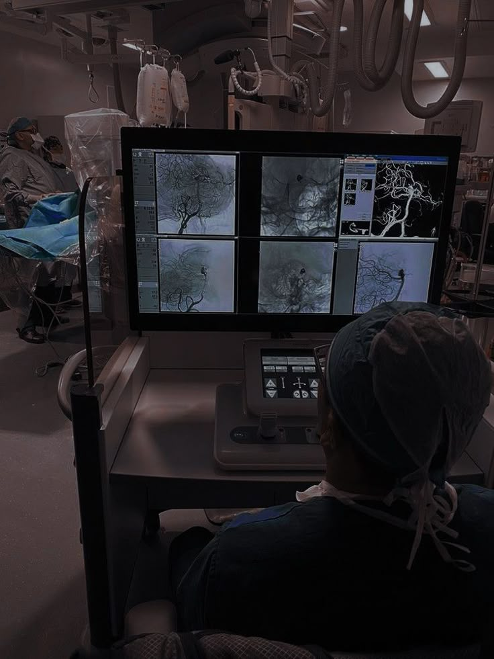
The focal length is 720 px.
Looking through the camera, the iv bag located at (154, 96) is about 362 cm away.
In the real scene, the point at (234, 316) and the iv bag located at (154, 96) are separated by 161 cm, point to point.
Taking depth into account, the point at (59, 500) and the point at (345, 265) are 211 cm apart.
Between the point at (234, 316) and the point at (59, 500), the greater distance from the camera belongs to the point at (59, 500).
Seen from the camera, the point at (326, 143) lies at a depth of 235 cm.
